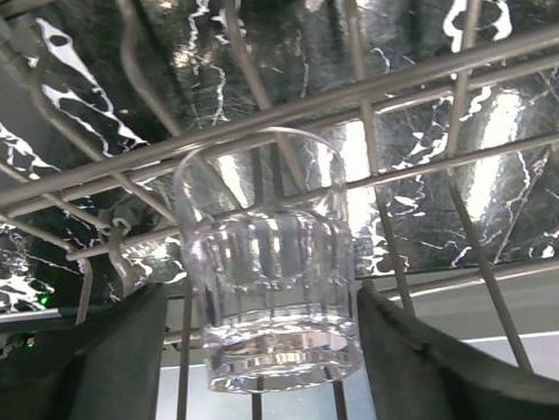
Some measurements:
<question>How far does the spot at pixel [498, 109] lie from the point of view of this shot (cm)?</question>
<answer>20.9 cm</answer>
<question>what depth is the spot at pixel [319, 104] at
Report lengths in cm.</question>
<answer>10.1 cm</answer>
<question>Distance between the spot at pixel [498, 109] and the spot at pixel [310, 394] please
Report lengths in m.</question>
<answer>0.398 m</answer>
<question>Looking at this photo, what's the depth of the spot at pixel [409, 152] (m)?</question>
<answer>0.227 m</answer>
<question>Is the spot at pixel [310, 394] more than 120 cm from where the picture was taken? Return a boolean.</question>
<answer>false</answer>
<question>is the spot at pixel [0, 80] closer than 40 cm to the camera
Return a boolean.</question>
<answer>true</answer>
